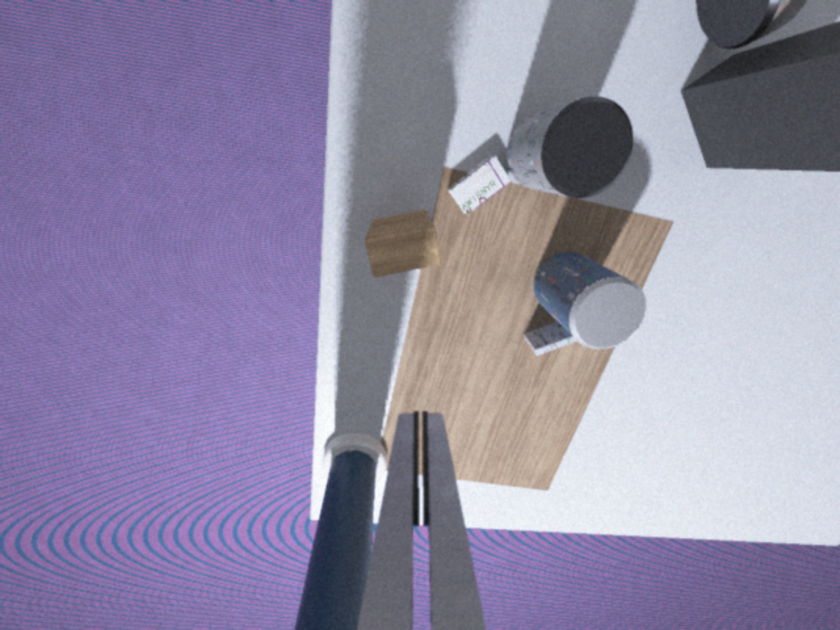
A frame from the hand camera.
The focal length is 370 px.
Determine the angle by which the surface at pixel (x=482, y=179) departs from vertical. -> 90 degrees.
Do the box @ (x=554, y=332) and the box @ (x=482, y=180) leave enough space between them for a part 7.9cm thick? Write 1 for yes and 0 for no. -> 1
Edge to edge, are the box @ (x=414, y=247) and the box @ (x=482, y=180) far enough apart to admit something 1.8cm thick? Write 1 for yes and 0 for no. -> 1
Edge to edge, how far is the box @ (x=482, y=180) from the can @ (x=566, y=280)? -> 10.2cm.
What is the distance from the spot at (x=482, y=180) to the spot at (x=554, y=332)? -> 20.0cm.
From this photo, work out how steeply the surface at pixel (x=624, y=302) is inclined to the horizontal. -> 0 degrees.
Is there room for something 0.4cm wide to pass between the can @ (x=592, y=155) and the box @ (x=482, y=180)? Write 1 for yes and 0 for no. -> 1
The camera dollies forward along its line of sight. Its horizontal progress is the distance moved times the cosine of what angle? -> 67 degrees.
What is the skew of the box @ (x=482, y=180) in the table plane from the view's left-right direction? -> 37 degrees.
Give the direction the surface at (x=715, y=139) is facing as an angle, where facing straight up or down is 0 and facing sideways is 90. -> 90 degrees.
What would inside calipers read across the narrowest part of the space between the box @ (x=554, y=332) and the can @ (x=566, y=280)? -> 1.3cm.
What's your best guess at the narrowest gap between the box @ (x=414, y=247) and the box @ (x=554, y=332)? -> 17.3cm.
